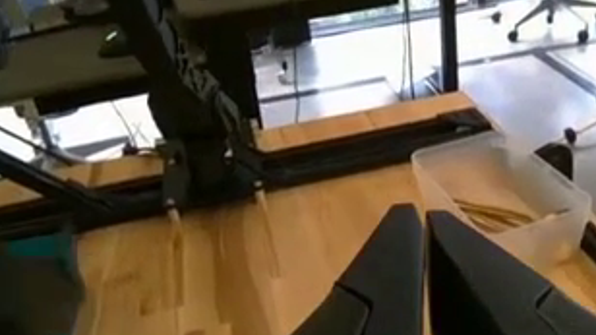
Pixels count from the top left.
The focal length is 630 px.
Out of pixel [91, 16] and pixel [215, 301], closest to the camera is pixel [215, 301].
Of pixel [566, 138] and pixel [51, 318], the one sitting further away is pixel [566, 138].
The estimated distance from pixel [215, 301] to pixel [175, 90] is 23.5 centimeters.
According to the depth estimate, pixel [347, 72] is 330.0 centimeters from the camera.
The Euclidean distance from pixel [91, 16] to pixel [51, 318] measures 107.7 centimeters.
